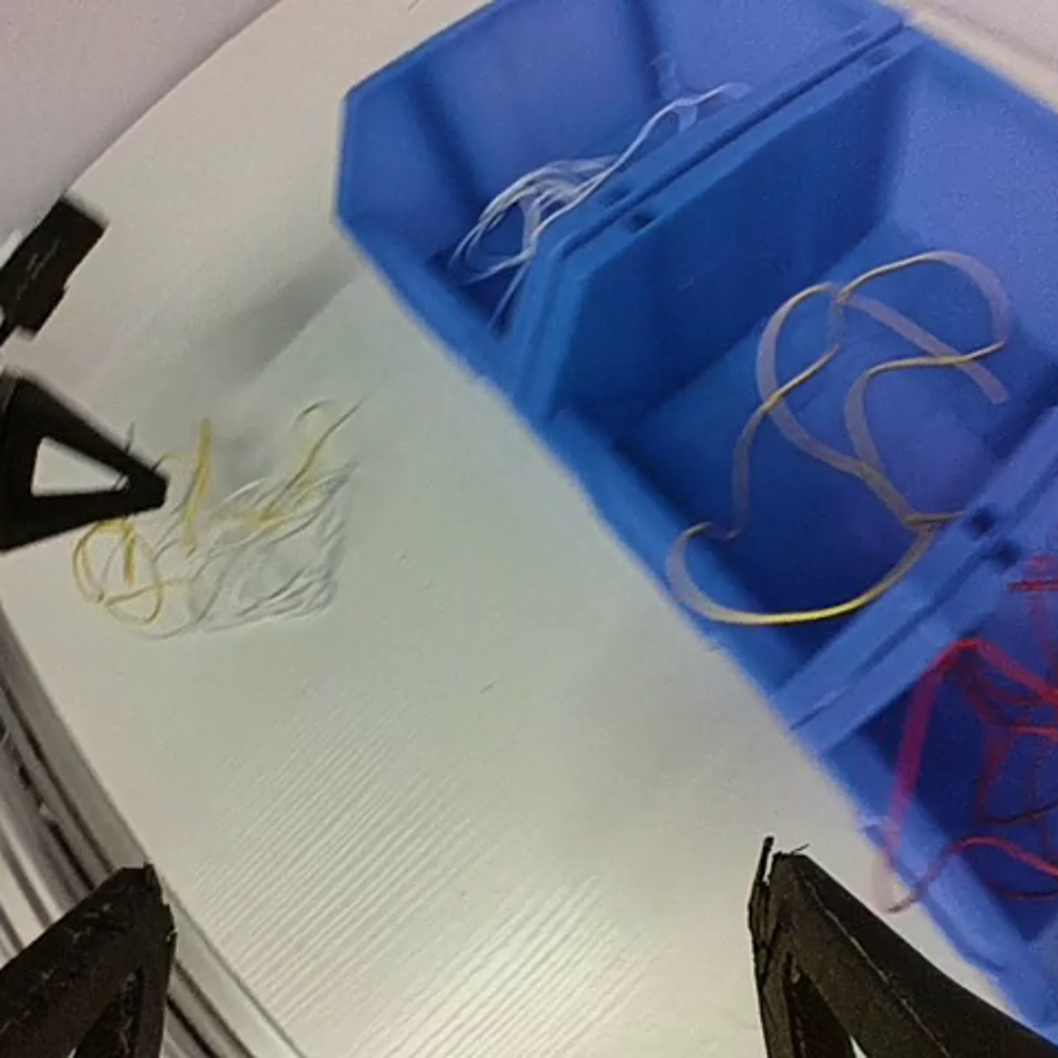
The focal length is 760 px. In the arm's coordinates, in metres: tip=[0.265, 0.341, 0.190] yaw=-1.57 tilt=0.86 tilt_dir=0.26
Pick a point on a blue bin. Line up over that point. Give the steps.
Blue bin: at (534, 82)
Going straight down, the gripper lands at: (607, 836)
Offset right in the picture: about 0.003 m
Offset up in the picture: about 0.343 m
Picture right, in the arm's axes = (cos(yaw), sin(yaw)) = (cos(-1.57), sin(-1.57)) = (0.001, -1.000)
Picture up, in the arm's axes = (-sin(yaw), cos(yaw)) = (1.000, 0.001)
Move = offset right * picture right + offset up * picture up = 0.003 * (0.001, -1.000) + 0.343 * (1.000, 0.001) = (0.343, -0.003) m
New position = tip + move = (0.265, 0.341) + (0.343, -0.003) = (0.608, 0.338) m
Distance to move = sqrt(0.343^2 + (-0.003)^2) = 0.343 m
Lined up before moving (within 0.02 m)? 0.343 >= 0.02, so no
